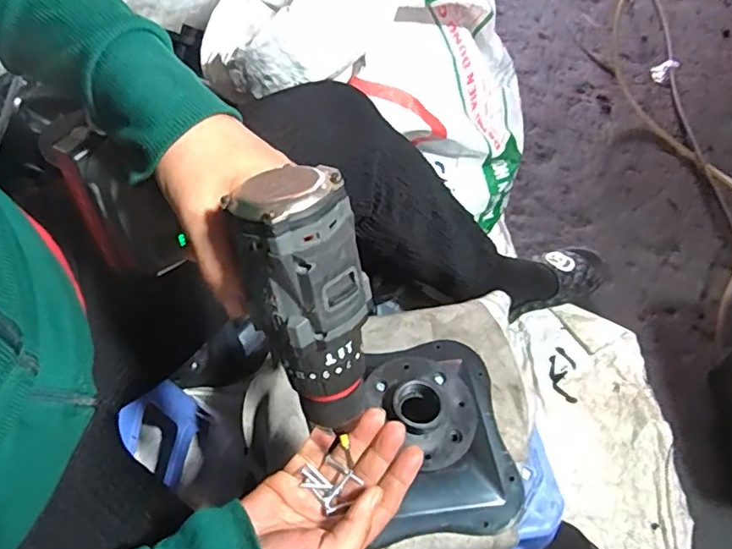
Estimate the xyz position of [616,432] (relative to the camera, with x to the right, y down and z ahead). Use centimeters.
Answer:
(33.7, 21.6, 77.7)

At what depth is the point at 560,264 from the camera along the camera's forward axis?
872mm

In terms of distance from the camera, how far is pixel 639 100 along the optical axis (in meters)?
1.174

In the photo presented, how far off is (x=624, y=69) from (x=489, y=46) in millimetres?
597

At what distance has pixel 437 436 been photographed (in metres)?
0.447

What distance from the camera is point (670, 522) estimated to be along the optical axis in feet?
2.384

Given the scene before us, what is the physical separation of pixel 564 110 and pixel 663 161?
214mm

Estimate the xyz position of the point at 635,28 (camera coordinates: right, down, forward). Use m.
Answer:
(0.593, -0.546, 1.304)

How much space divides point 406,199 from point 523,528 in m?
0.334

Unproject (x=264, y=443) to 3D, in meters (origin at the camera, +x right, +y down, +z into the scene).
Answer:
(-0.106, 0.175, 0.552)

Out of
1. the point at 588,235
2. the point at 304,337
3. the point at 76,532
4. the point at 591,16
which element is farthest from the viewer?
the point at 591,16

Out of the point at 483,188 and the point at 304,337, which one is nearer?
the point at 304,337

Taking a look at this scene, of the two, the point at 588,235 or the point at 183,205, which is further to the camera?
the point at 588,235

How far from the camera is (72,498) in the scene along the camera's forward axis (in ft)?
1.189

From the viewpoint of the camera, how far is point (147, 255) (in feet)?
1.183

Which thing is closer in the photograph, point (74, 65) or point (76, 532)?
point (74, 65)

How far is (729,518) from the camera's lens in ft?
2.514

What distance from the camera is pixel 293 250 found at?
0.786ft

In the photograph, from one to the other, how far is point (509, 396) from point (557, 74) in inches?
34.98

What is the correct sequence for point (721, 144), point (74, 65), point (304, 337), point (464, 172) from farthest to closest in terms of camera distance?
point (721, 144) > point (464, 172) > point (74, 65) > point (304, 337)

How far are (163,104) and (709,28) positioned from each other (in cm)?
143.0

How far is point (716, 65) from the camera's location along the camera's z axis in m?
1.244

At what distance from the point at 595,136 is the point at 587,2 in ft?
1.470
